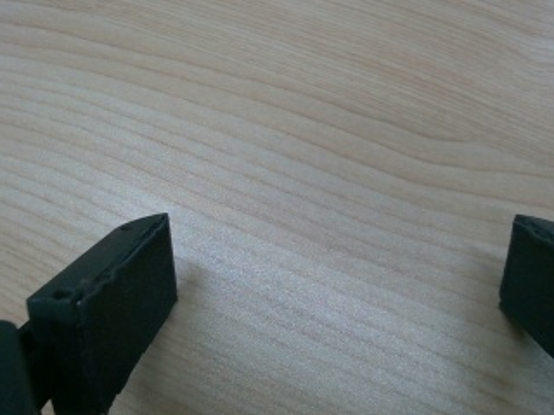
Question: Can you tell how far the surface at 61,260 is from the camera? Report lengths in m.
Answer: 0.110

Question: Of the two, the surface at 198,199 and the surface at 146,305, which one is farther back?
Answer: surface at 198,199

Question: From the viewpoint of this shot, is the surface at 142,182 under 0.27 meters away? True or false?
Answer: true

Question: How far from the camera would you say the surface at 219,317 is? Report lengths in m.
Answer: 0.099

